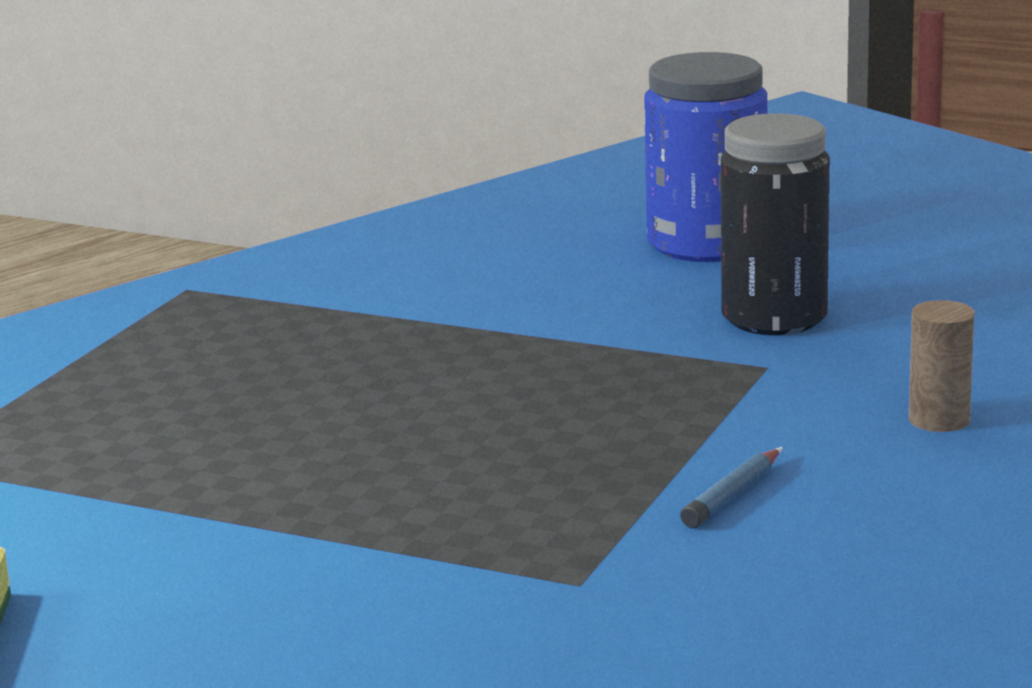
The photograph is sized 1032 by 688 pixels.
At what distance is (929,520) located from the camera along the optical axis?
1.188 metres

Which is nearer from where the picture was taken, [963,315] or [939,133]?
[963,315]

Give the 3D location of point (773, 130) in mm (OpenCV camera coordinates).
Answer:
(160, -132, 1401)

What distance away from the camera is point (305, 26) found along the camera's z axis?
13.291 ft

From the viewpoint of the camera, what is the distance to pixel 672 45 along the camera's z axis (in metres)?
3.745

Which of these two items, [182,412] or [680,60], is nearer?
[182,412]

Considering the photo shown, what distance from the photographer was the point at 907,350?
1400 mm

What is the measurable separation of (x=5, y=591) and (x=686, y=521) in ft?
1.155

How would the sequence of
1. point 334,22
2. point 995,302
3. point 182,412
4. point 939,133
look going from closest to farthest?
point 182,412
point 995,302
point 939,133
point 334,22

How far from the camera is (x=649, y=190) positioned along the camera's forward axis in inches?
61.60

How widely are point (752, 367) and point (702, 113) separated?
0.213m

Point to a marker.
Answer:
(728, 488)

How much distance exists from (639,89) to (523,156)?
0.264 metres

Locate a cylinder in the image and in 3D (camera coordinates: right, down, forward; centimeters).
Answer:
(941,366), at (24.0, 1.2, 127.3)

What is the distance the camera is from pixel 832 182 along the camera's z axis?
1.707 metres

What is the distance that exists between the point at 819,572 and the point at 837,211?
55.4cm

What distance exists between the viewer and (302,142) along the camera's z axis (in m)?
4.145

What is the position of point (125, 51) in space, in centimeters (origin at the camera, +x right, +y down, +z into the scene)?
(-73.4, -55.1, 424.8)

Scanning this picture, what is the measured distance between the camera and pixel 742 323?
4.695 ft
